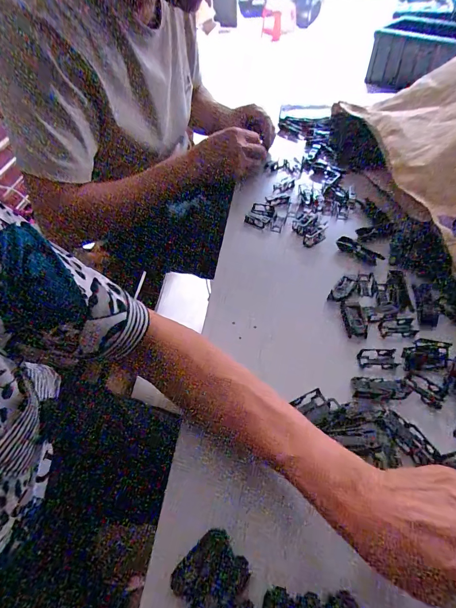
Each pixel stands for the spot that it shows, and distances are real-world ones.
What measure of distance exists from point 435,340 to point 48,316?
1.250 ft

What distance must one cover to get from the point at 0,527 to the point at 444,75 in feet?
3.033

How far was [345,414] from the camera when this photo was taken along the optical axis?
0.317 m

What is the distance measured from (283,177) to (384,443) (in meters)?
0.492

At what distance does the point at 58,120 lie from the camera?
0.470 m

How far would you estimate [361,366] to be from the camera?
360 millimetres

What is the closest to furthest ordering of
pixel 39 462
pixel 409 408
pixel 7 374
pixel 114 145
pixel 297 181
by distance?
pixel 7 374
pixel 39 462
pixel 409 408
pixel 114 145
pixel 297 181

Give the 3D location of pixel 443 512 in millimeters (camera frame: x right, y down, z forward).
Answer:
(138, 133, 211)

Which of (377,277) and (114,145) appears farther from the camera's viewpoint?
(114,145)

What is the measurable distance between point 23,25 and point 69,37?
5.3cm

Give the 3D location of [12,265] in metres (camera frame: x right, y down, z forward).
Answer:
(-0.142, -0.026, 0.218)

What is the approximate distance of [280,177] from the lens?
626 mm

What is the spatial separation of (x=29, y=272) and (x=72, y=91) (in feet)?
1.265

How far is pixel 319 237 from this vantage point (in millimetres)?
495

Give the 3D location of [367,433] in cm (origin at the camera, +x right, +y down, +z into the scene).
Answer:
(12.9, 12.0, 30.6)

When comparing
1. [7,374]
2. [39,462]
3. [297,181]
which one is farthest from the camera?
[297,181]

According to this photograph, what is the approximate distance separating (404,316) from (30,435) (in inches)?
15.54

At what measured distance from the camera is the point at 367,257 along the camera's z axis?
461 millimetres

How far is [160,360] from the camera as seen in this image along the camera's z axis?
11.09 inches

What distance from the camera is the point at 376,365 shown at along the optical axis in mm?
360

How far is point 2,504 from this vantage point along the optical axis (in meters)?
0.246

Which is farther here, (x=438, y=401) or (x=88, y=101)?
(x=88, y=101)

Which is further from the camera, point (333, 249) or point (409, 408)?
point (333, 249)
